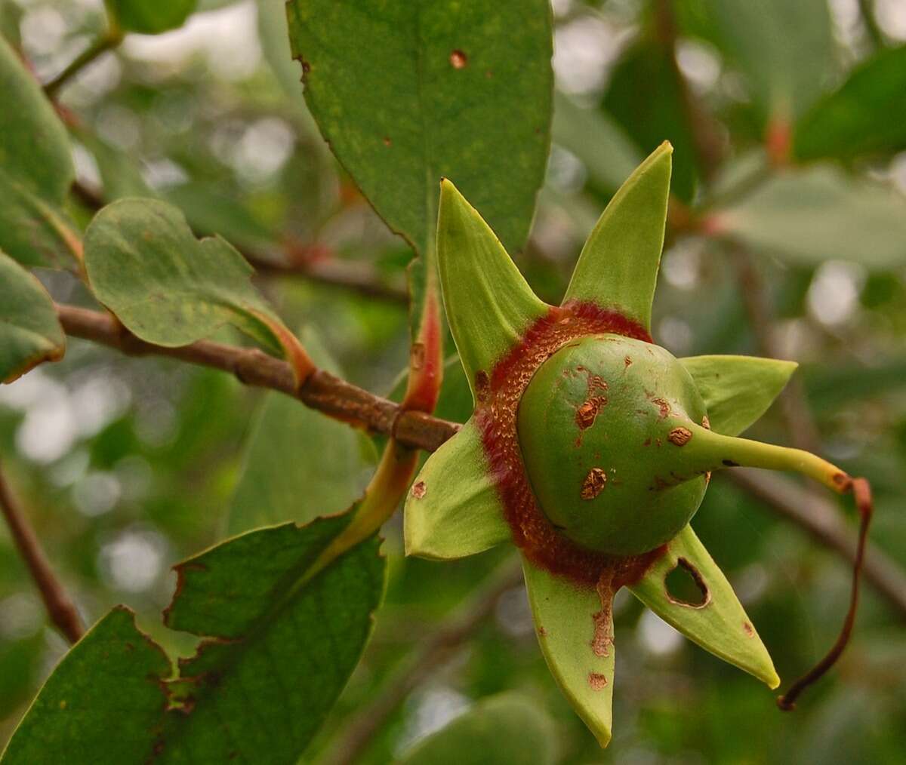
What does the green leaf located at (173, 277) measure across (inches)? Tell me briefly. 0.5 in
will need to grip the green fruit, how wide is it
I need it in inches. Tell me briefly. Just about 0.9 in.
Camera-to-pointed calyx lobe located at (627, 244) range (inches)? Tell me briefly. Looks like 7.7 in.
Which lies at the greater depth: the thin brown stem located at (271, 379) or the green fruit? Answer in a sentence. That would be the thin brown stem.
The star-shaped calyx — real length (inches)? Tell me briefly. 2.5 in or so.
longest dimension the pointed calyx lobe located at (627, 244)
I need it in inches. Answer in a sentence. My estimate is 0.8 in.
